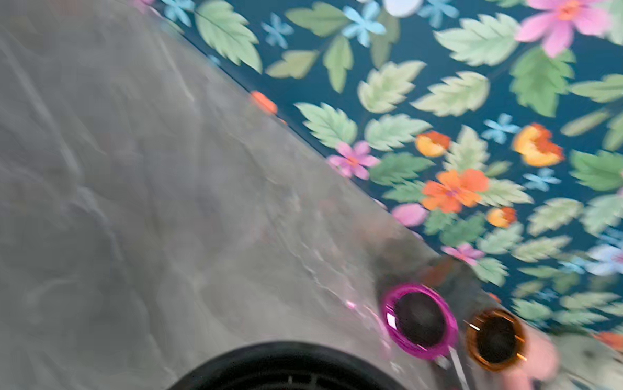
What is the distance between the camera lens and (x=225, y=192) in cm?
31.0

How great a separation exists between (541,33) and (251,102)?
27.5 centimetres

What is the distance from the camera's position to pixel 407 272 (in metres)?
0.462

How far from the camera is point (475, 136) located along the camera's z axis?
40.2 cm

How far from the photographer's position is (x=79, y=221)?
22.1 cm

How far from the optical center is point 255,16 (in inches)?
13.56

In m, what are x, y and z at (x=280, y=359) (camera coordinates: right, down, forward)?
(-0.007, 0.037, 0.081)

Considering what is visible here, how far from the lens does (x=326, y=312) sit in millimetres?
335

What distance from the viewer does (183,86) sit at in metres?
0.328

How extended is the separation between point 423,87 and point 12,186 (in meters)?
0.352

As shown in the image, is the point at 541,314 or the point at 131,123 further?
the point at 541,314

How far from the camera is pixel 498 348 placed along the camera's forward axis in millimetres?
453

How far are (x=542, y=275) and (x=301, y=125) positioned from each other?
16.85 inches

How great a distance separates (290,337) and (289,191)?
0.137 meters

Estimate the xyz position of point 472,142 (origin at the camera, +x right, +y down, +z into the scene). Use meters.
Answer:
(0.179, -0.054, 0.406)

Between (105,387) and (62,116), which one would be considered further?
(62,116)

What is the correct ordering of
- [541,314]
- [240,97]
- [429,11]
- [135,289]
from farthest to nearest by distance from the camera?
[541,314], [240,97], [429,11], [135,289]
